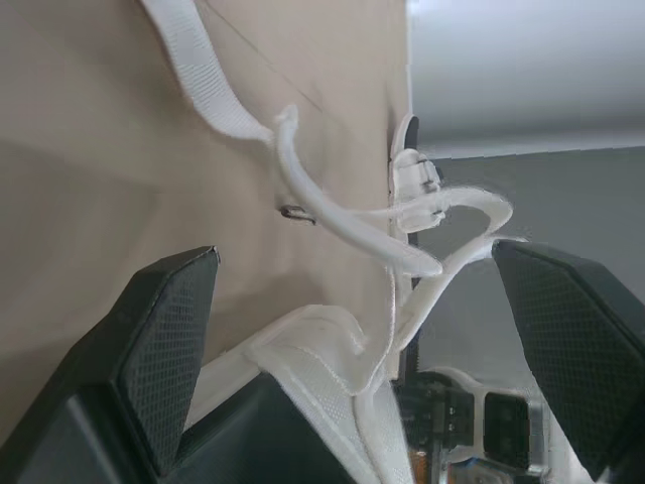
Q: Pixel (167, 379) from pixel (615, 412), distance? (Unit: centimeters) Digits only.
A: 7.4
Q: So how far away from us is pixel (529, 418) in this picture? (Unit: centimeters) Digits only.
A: 24.0
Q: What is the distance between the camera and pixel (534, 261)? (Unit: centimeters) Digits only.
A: 8.4
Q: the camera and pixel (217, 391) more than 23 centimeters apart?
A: no
